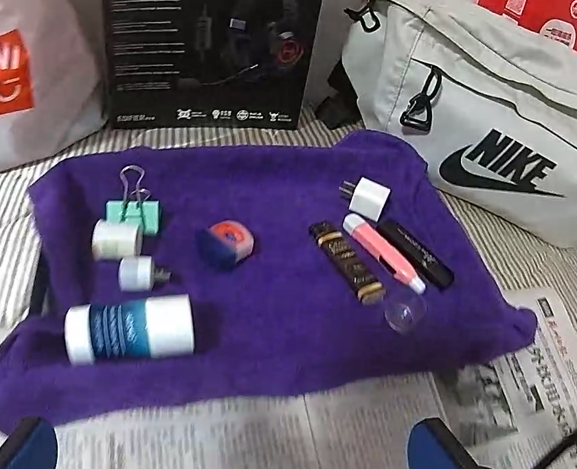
[INFO] farthest of the point at column 17, row 169 and the point at column 171, row 309: The point at column 17, row 169.
[INFO] estimated depth of the point at column 392, row 362: 25.2 cm.
[INFO] which farther the point at column 353, row 205 vs the point at column 404, row 342: The point at column 353, row 205.
[INFO] the point at column 332, row 189 z-depth: 39.4 cm.
[INFO] the point at column 171, row 309 to the point at column 392, row 362 dist: 14.1 cm.
